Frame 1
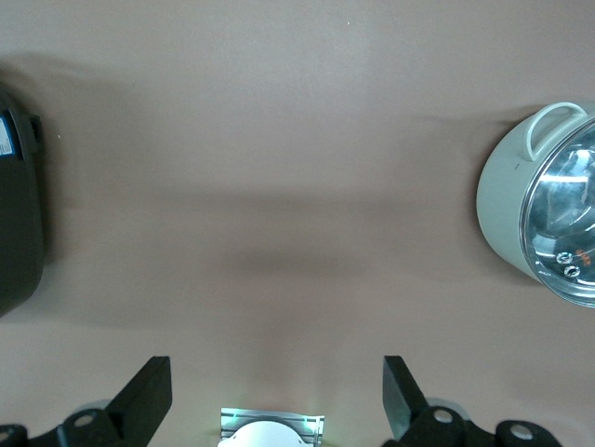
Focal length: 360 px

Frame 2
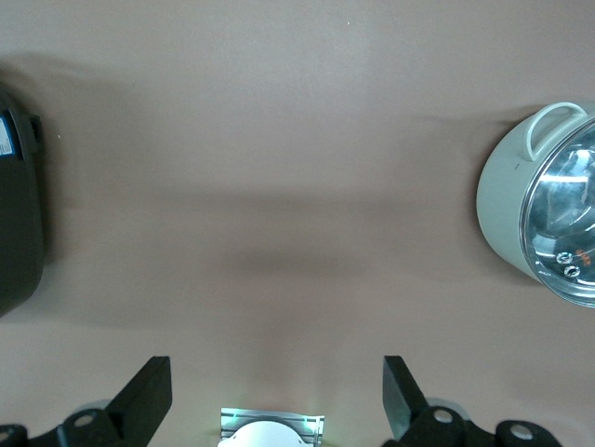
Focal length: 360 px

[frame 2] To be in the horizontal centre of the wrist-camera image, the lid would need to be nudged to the left.
